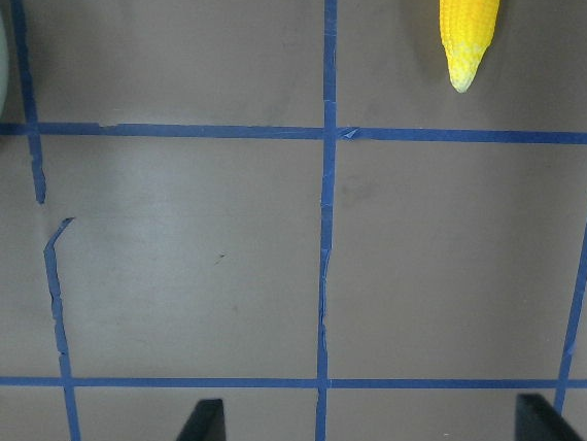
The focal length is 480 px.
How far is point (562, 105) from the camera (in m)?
0.40
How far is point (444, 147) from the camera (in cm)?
40.1
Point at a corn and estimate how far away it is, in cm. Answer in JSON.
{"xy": [468, 7], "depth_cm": 33.5}
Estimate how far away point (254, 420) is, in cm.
47.0
